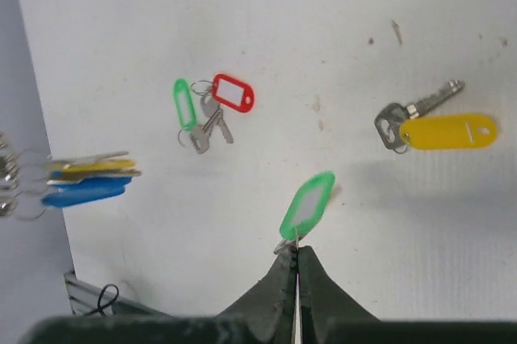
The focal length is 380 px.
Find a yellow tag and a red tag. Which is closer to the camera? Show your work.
Yellow tag: at (464, 131), depth ≈ 18.4 cm
Red tag: at (231, 92), depth ≈ 29.8 cm
Compare the depths: 18.4 < 29.8
Closer: yellow tag
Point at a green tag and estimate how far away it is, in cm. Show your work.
Pixel: (182, 95)
Edges: (178, 79), (190, 129)
Size in pixels = √((190 − 178)² + (129 − 79)²) = 51 px
Actual size ≈ 4.8 cm
Depth = focal length × actual size / size in pixels = 380 × 4.8 / 51 = 35.8 cm
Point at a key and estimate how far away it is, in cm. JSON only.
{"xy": [389, 121], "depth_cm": 21.8}
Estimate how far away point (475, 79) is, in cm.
18.6
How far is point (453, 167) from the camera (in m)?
0.201
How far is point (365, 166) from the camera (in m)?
0.235
